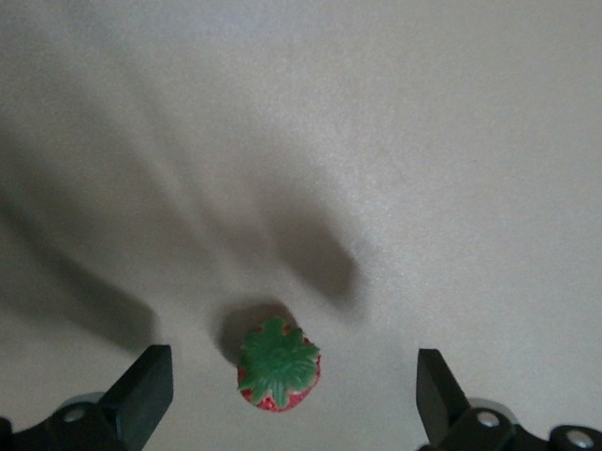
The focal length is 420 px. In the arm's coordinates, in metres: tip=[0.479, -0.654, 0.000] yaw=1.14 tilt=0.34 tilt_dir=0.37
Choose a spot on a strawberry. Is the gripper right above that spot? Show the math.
Strawberry: at (278, 368)
Spot straight below the gripper: (295, 372)
Offset right in the image ≈ -0.008 m
Offset up in the image ≈ 0.015 m
Image right, in the arm's axes = (cos(yaw), sin(yaw)) = (cos(1.14), sin(1.14)) = (0.418, 0.909)
Image up, in the arm's axes = (-sin(yaw), cos(yaw)) = (-0.909, 0.418)
Move = offset right × image right + offset up × image up = -0.008 × (0.418, 0.909) + 0.015 × (-0.909, 0.418) = (-0.017, -0.001) m
Goal = tip + move = (0.479, -0.654) + (-0.017, -0.001) = (0.462, -0.655) m
Distance to move = √((-0.017)² + (-0.001)²) = 0.017 m
Lined up (within 0.02 m)? 0.017 < 0.02, so yes
